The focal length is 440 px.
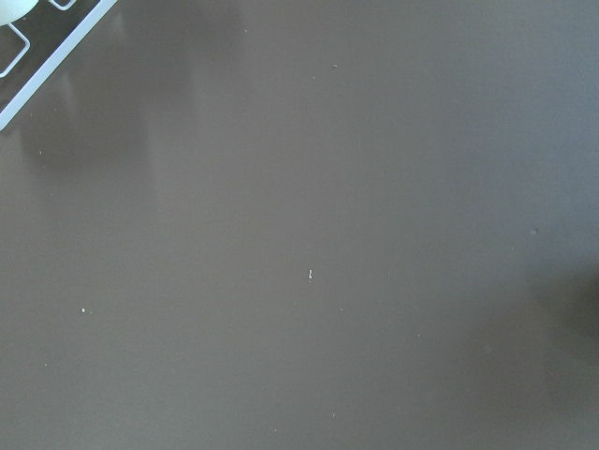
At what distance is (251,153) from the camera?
403mm

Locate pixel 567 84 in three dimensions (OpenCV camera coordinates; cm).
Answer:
(24.4, -13.0, 39.5)

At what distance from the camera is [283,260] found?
39.3 centimetres

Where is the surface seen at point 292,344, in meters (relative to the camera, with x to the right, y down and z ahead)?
(-0.007, 0.104, 0.386)

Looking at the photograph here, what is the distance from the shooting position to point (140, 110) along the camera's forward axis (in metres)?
0.41

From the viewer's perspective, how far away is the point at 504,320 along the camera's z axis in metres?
0.38

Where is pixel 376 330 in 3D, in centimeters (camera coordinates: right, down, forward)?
(6.8, 9.1, 38.4)

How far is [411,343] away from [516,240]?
0.13 m

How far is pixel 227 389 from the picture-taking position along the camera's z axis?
1.265 ft

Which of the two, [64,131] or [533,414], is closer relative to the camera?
[533,414]

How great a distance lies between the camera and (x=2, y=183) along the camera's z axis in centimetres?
41.2

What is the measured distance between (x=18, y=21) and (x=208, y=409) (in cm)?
41.0

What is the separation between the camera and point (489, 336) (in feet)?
1.25

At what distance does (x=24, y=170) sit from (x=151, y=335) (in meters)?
0.20

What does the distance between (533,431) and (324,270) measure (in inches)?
8.84

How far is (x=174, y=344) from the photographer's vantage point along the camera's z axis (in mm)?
391

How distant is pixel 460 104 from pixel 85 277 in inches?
14.89

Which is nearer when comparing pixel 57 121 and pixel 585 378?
pixel 585 378

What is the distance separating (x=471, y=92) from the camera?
15.68 inches

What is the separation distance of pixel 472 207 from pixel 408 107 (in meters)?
0.11
